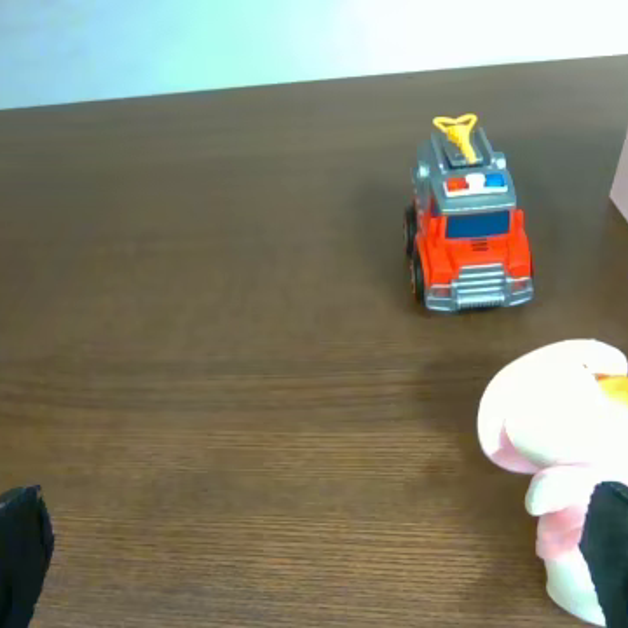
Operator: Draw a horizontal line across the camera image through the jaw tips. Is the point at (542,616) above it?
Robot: No
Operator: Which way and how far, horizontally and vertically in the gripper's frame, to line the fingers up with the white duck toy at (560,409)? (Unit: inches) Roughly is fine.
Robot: Right: 4 in, down: 2 in
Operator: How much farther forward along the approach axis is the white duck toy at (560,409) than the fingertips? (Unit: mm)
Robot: About 106 mm
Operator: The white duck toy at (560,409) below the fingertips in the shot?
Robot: No
